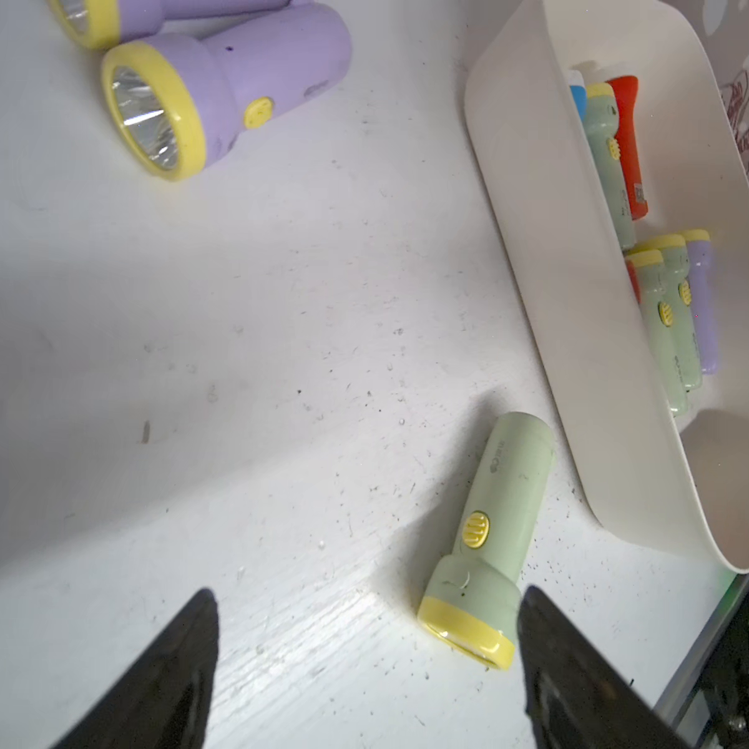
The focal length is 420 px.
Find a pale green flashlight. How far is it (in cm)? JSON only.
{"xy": [493, 532], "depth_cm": 21.2}
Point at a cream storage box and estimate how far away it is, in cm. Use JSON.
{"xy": [534, 226], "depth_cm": 27.0}
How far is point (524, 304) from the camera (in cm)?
30.0
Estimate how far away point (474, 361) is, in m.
0.270
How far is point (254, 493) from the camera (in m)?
0.187
